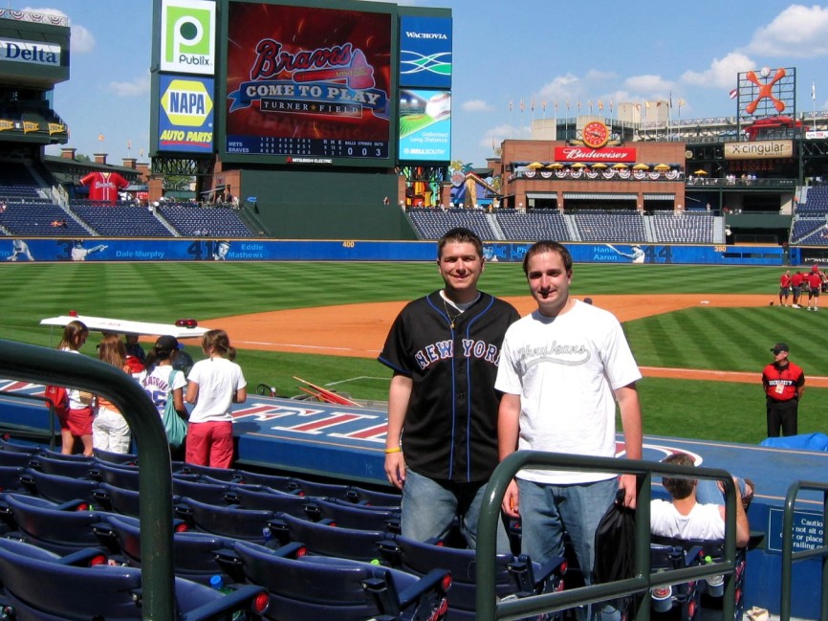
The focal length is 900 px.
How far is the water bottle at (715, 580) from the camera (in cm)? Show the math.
Endpoints: (710, 555), (713, 598)
Actual size ≈ 20.3 cm
Size in pixels = √((713 - 710)² + (598 - 555)²) = 43 px
Distance from the camera = focal length × actual size / size in pixels = 900 × 20.3 / 43 = 424.9 cm
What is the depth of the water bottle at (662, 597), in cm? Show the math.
Endpoints: (662, 585), (662, 613)
Actual size ≈ 12.6 cm
Size in pixels = 613 - 585 = 28 px
Distance from the camera = focal length × actual size / size in pixels = 900 × 12.6 / 28 = 405.0 cm
